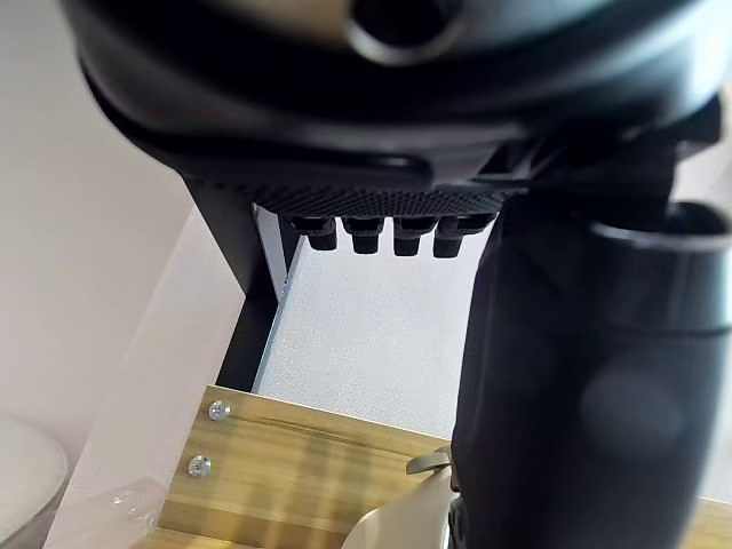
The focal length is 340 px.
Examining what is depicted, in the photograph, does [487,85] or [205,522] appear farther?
[205,522]

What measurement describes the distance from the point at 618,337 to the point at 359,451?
5.54 inches

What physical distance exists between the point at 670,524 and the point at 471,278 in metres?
0.23

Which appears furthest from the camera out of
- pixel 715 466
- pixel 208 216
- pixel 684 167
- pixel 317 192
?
pixel 684 167

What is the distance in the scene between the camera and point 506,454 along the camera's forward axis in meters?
0.05

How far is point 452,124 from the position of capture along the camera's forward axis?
0.153 ft

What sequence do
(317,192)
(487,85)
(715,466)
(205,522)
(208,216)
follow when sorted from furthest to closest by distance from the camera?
(715,466)
(205,522)
(208,216)
(317,192)
(487,85)

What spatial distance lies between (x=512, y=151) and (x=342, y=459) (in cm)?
15.2

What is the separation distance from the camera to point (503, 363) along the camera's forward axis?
5.5 centimetres

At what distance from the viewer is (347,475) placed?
0.16 meters

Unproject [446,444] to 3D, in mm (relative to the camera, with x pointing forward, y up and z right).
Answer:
(165, -74, 33)

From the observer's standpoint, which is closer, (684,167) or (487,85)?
(487,85)

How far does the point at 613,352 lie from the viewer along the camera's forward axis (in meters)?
0.05

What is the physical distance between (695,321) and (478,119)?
3.9 centimetres

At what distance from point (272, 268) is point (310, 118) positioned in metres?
0.13

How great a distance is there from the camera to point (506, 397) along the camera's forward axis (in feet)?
0.18

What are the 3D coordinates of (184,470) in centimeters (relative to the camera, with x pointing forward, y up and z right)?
(16.1, -8.5, -9.2)

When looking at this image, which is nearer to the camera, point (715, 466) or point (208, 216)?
point (208, 216)

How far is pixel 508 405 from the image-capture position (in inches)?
2.14

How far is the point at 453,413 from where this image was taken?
233mm

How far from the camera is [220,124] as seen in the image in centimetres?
4.8

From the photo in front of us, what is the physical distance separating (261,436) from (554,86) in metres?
0.18

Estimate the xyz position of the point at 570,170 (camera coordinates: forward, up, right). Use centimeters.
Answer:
(4.9, 1.7, 2.8)
